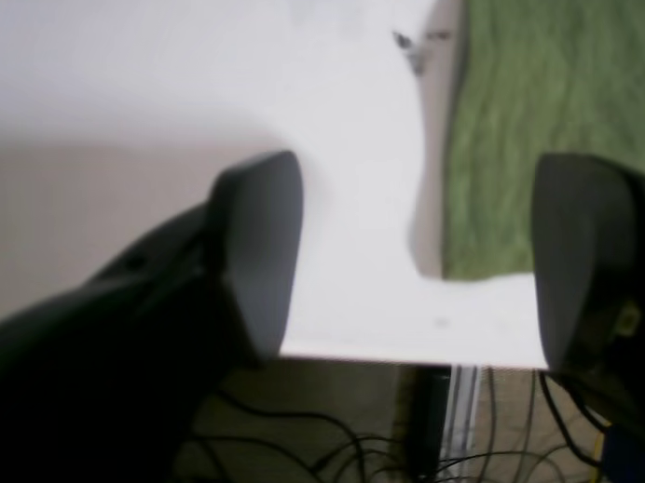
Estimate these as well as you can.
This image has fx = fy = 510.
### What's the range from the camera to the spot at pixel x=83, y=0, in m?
0.15

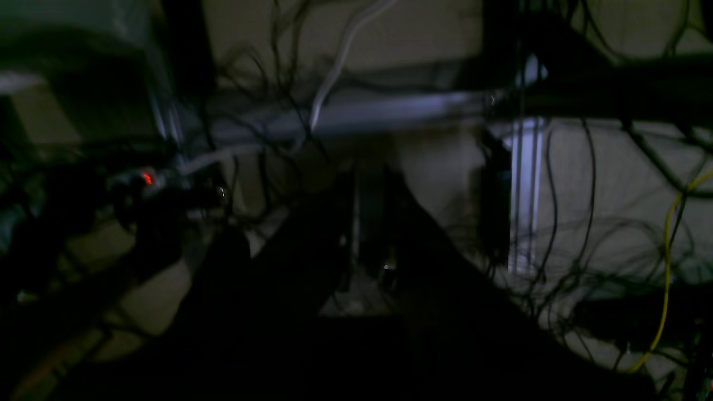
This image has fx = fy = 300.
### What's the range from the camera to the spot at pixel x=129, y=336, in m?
1.06

